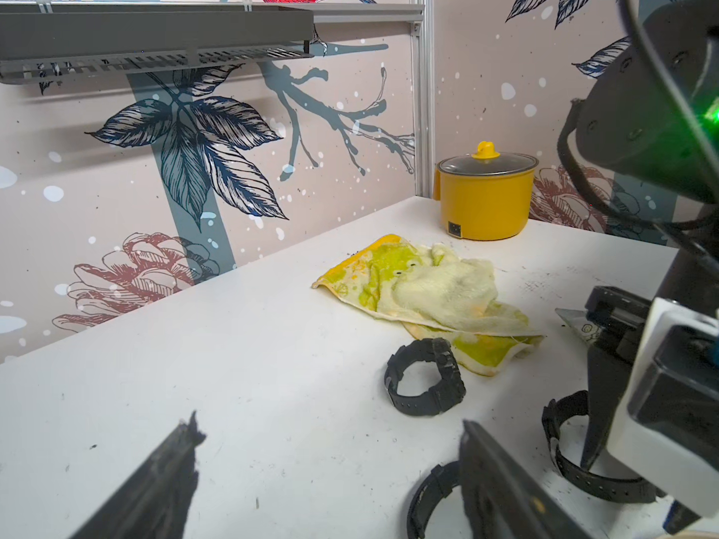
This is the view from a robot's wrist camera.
Operator: Quick one: fingertip distance to the cloth near (425,288) in centimeters?
Robot: 42.2
